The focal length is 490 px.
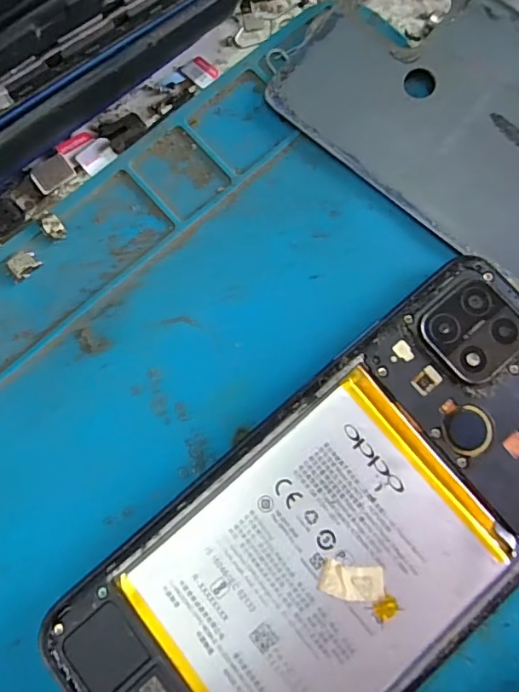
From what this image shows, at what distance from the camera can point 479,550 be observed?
0.442ft

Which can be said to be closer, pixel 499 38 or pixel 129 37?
pixel 129 37

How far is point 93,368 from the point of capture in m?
0.145

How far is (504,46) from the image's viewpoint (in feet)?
0.506

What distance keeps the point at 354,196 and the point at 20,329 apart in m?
0.112

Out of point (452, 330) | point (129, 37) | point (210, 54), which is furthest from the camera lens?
point (210, 54)

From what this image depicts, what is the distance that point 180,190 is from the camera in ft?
0.502

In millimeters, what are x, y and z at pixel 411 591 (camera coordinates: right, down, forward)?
(39, 63, 133)

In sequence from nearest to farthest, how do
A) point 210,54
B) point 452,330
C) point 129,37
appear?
point 129,37 < point 452,330 < point 210,54

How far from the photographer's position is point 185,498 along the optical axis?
135mm

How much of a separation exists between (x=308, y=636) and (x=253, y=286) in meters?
0.095

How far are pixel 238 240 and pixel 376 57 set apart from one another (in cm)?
7.7

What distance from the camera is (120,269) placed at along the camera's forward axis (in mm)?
148

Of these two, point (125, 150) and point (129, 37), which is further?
point (125, 150)

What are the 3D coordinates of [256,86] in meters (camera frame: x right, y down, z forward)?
(-0.001, -0.088, 0.158)

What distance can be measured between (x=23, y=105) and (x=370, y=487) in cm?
13.4

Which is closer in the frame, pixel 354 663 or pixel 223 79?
pixel 354 663

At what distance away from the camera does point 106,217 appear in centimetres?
15.1

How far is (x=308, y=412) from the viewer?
0.454 ft

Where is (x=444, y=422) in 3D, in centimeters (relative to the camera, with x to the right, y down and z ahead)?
(5.1, 2.0, 13.9)

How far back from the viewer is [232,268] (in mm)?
150

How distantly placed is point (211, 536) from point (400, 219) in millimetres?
109

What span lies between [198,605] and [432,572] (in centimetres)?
6.1
